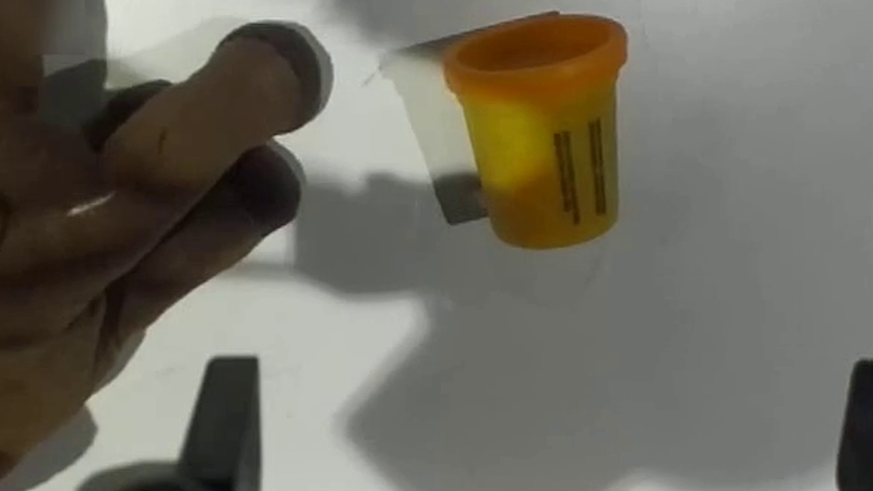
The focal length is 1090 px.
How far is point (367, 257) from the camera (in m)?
0.343
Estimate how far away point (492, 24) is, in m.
0.325
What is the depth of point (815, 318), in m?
0.367
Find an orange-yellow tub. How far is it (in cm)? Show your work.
Position in the image: (545, 150)
Endpoints: (535, 15), (535, 248)
Apparent span = 248 - 15 = 233 px
Physical span ≈ 6.9 cm
Depth = focal length * physical span / apparent span = 1090 * 6.9 / 233 = 32.3 cm
